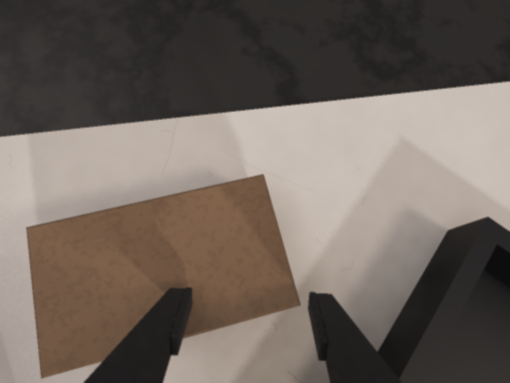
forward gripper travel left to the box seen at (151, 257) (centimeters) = 0.8
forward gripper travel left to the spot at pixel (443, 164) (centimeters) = 6.5
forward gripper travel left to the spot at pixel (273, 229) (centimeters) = 1.5
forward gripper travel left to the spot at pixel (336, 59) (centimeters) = 9.2
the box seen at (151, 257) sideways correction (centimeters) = 3.0 to the left
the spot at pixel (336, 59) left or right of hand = right
